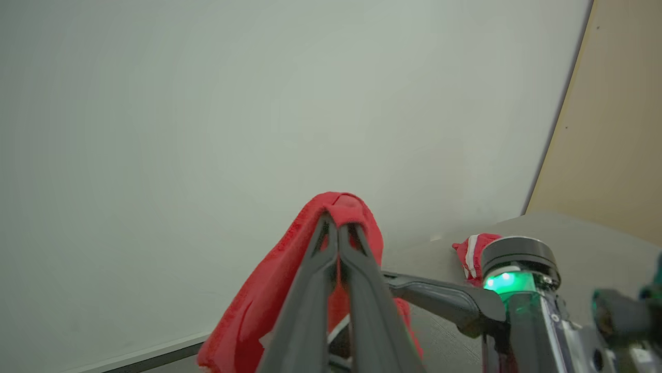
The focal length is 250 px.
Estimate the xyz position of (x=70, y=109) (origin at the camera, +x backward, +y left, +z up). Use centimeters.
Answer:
(-42.7, 46.5, 15.7)

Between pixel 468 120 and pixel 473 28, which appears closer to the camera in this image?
pixel 473 28

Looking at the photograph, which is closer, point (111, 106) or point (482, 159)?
point (111, 106)

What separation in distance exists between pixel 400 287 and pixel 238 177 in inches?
21.65

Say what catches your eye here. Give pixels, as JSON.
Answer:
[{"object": "red garment", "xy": [258, 305]}]

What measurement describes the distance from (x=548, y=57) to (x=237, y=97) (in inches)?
56.74

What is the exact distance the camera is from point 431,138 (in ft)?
3.008

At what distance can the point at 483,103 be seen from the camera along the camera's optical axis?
1007 mm

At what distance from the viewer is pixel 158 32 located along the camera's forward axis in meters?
0.456

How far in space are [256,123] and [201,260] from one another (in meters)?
0.370

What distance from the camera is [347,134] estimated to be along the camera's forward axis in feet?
2.416

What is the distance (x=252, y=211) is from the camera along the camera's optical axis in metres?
0.662

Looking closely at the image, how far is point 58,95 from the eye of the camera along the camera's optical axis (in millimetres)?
412

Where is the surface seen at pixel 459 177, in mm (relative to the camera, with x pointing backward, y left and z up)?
(-1085, -555, 86)

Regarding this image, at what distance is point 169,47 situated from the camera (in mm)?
472

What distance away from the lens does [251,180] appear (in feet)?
2.081

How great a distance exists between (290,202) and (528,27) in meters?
1.198

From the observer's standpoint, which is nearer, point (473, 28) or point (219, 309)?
point (219, 309)
